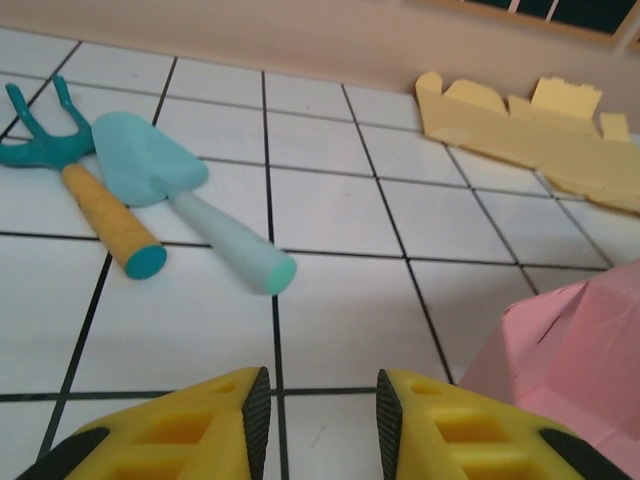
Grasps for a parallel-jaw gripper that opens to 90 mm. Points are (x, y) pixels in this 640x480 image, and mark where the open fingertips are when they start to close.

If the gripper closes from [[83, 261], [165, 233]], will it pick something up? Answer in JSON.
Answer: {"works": true}

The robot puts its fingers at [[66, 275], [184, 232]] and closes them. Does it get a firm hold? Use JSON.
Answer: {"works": true}

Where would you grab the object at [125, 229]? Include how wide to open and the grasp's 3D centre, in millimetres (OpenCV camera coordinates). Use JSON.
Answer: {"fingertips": [[69, 236], [138, 210]], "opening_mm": 44, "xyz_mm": [-134, -12, 248]}

